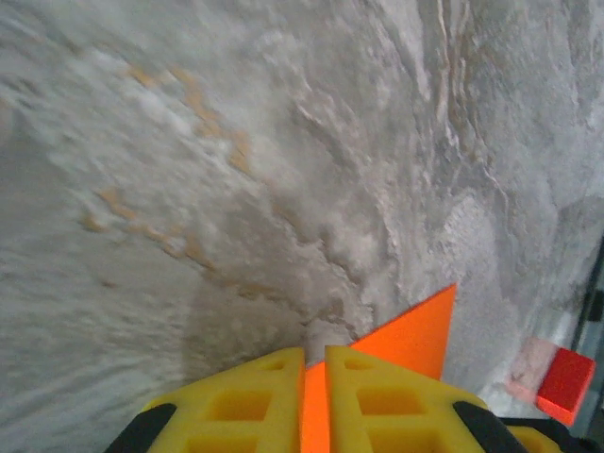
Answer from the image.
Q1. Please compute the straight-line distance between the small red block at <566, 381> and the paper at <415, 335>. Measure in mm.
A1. 311 mm

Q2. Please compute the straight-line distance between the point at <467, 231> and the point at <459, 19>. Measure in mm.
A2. 76 mm

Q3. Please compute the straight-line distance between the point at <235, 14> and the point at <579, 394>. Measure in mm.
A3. 422 mm

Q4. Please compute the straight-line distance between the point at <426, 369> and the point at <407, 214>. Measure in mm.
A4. 75 mm

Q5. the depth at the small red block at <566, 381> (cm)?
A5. 34.4 cm

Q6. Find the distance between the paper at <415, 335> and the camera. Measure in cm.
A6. 13.5 cm

